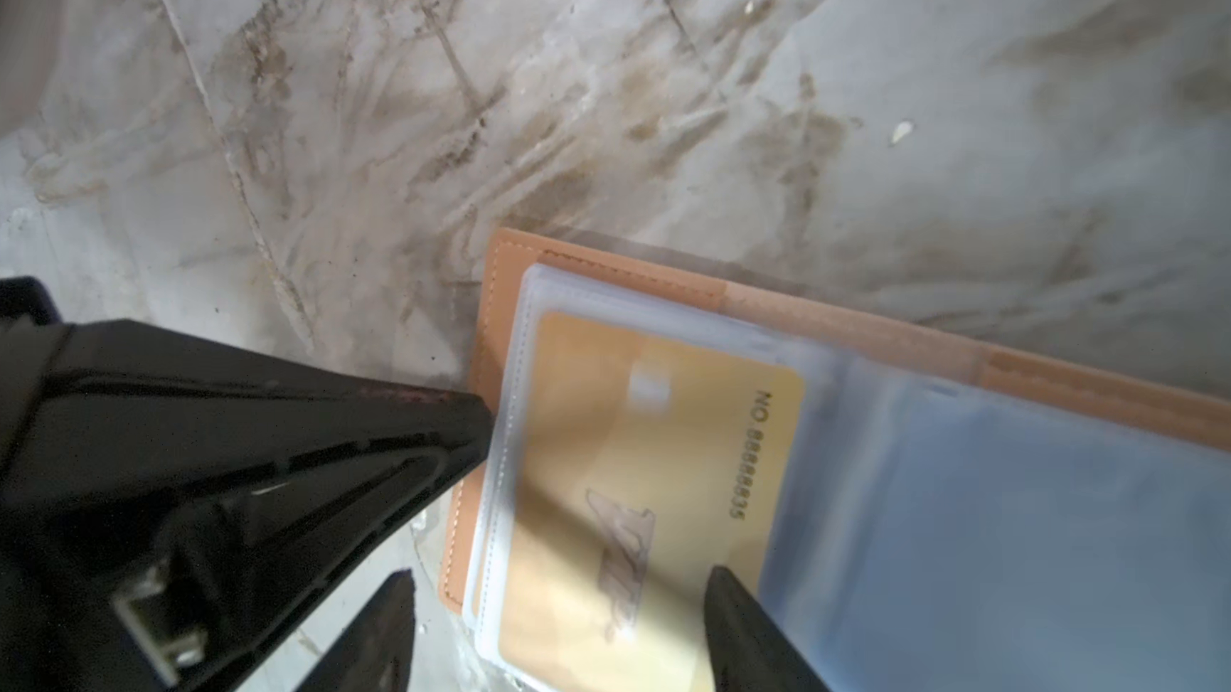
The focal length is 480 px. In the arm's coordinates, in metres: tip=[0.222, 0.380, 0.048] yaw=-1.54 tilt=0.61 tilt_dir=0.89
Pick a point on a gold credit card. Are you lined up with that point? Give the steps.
Gold credit card: pixel (626, 492)
Spot straight below the gripper: (596, 556)
Error right in the picture ≈ 0.006 m
Error up in the picture ≈ 0.016 m
Picture right, in the arm's axes = (cos(yaw), sin(yaw)) = (cos(-1.54), sin(-1.54)) = (0.031, -1.000)
Picture up, in the arm's axes = (-sin(yaw), cos(yaw)) = (1.000, 0.031)
Move = error right × picture right + error up × picture up = 0.006 × (0.031, -1.000) + 0.016 × (1.000, 0.031) = (0.016, -0.006) m
Target = tip + move = (0.222, 0.380) + (0.016, -0.006) = (0.238, 0.374) m
Length of the move = √(0.016² + (-0.006)²) = 0.017 m
Lined up (within 0.02 m)? 0.017 < 0.02, so yes
